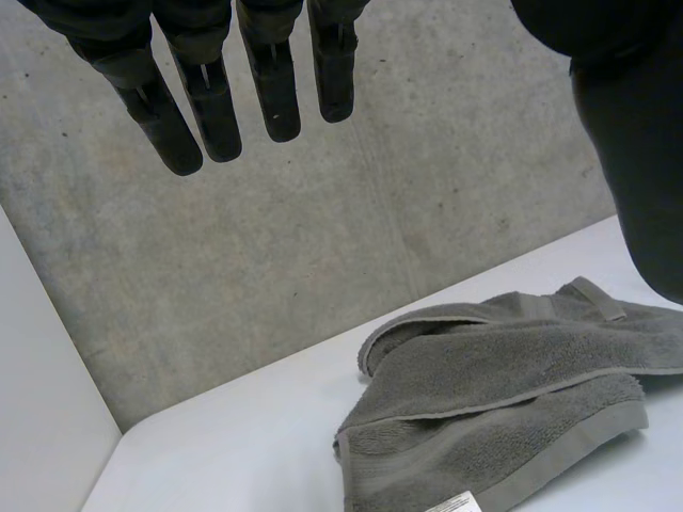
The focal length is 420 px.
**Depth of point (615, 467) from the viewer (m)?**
0.302 meters

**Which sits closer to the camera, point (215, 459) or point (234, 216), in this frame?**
point (215, 459)

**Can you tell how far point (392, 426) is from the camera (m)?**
0.394 meters

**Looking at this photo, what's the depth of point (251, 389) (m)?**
0.670 meters

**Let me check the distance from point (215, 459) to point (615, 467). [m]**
0.426 meters

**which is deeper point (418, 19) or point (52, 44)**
point (418, 19)

